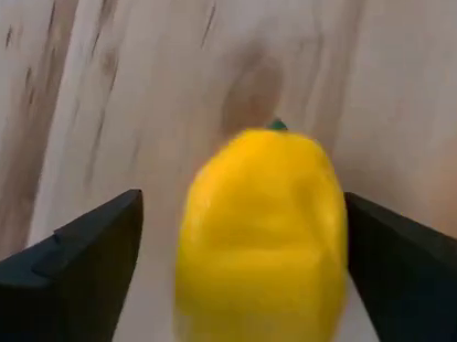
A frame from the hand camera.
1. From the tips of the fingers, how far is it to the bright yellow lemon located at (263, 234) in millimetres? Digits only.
23
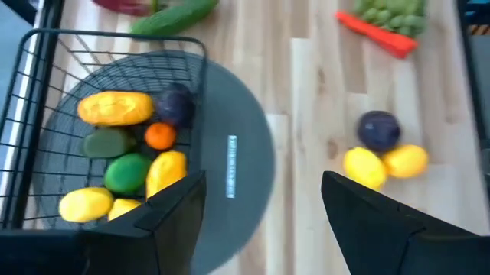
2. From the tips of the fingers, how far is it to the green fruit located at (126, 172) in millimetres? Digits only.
291
